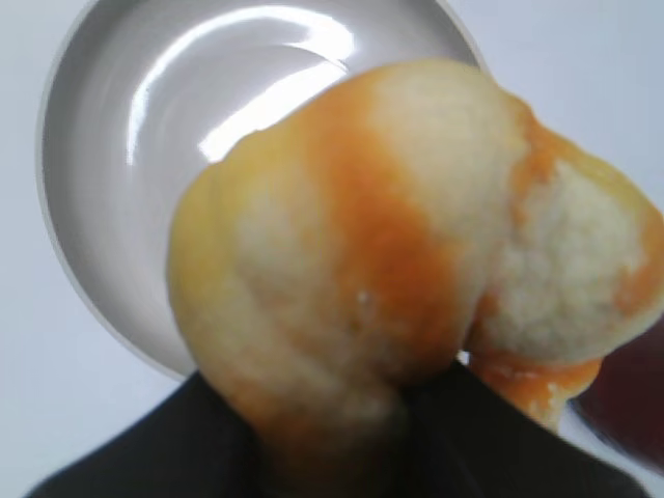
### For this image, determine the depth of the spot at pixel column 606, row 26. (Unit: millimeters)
228

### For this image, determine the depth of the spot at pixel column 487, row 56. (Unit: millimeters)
229

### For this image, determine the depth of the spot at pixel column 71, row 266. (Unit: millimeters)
242

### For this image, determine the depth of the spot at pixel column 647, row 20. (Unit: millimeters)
228

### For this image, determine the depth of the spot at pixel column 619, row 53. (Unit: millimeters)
229

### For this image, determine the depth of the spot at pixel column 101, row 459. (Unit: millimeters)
63

